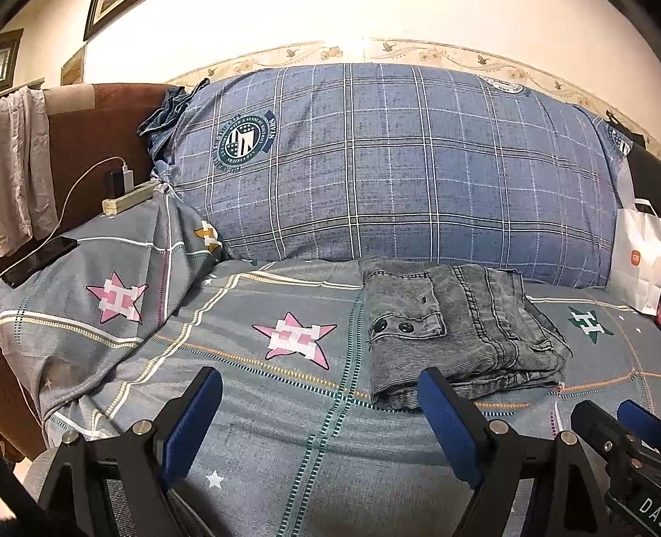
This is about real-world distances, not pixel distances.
d(the point at x=194, y=298, the point at x=223, y=341): 6.1 inches.
proximity winner the point at x=223, y=341 vs the point at x=268, y=196: The point at x=223, y=341.
distance camera to the point at x=194, y=298: 17.0 inches.
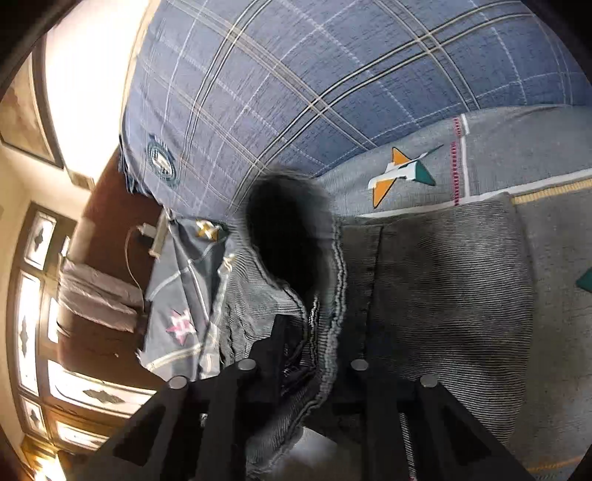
d(the point at x=427, y=364, the point at x=376, y=325): 2.1 inches.
proximity winner the point at x=376, y=325 vs the point at x=174, y=386: The point at x=174, y=386.
distance camera to the point at x=266, y=80: 8.5 inches.
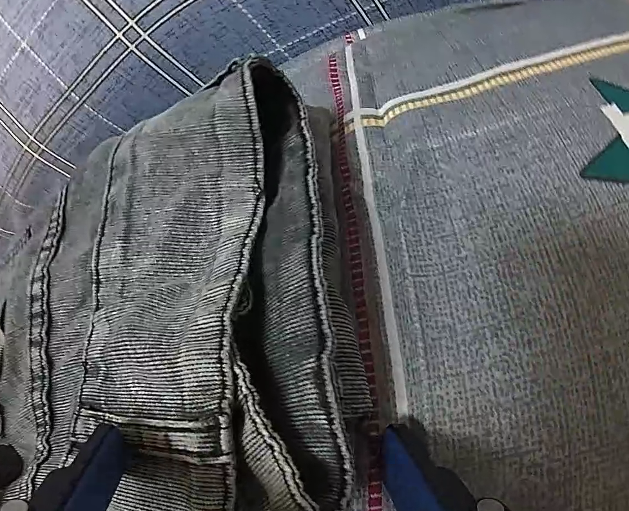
d(the point at x=128, y=375, the point at x=136, y=502): 1.6 inches.
proximity winner the point at x=131, y=325 vs the point at x=49, y=13: The point at x=131, y=325.
distance camera to the point at x=136, y=502: 3.6 inches.
